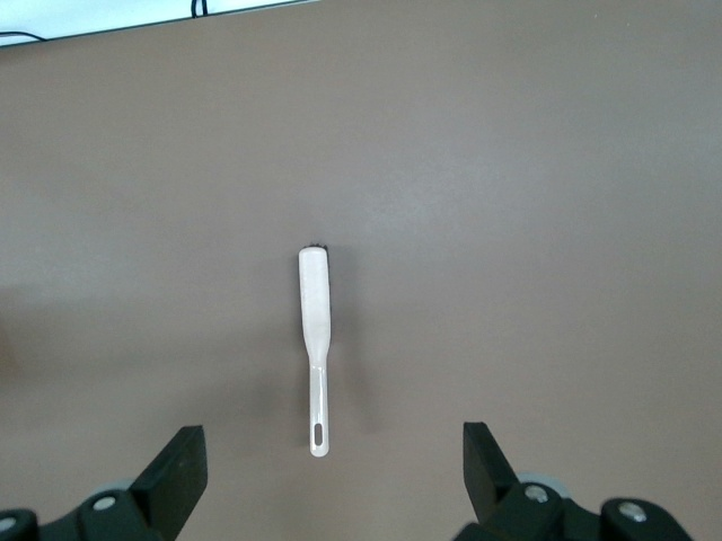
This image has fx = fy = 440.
Question: What's the distance to the brush at <316, 338> from the camera position? (Unit: inches)
Answer: 22.7 inches

Question: How far does the camera sit from pixel <281, 377>? (Unit: inches)
Answer: 25.2 inches

Question: How far from the camera would you say pixel <484, 161> is? (Unit: inches)
Answer: 24.6 inches

